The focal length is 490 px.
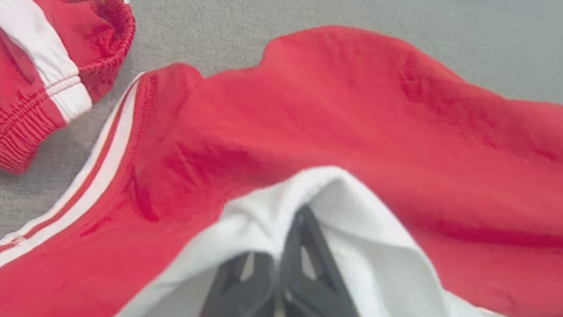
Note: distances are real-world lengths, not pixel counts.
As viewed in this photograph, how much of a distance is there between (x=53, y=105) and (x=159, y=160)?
0.053 metres

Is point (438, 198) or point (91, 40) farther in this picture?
point (91, 40)

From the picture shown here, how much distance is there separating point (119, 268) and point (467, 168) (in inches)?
6.78

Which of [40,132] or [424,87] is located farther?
[424,87]

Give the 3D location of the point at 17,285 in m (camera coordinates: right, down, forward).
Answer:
(-0.105, 0.051, 0.197)

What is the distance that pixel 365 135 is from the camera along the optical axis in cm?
25.8

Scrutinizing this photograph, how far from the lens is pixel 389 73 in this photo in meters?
0.280

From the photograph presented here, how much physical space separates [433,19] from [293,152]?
32.2cm

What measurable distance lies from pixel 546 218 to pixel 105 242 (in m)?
0.194

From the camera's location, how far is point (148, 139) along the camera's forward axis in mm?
246

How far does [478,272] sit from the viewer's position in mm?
215

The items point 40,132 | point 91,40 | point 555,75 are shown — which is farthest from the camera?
point 555,75

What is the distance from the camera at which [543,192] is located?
0.231 meters

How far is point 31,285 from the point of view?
198mm

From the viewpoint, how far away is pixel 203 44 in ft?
1.084

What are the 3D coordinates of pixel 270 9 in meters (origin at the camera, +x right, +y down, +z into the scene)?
(-0.008, -0.117, 0.386)

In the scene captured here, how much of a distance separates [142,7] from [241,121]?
0.145 metres

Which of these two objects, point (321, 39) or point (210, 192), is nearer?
point (210, 192)

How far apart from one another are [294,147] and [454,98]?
9.6 centimetres

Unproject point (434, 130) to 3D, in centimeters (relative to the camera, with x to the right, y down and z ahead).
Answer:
(8.3, -1.5, 26.5)

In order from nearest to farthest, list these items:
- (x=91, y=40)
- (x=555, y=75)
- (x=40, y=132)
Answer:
(x=40, y=132) < (x=91, y=40) < (x=555, y=75)

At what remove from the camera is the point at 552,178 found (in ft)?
0.782

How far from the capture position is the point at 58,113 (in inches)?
8.15
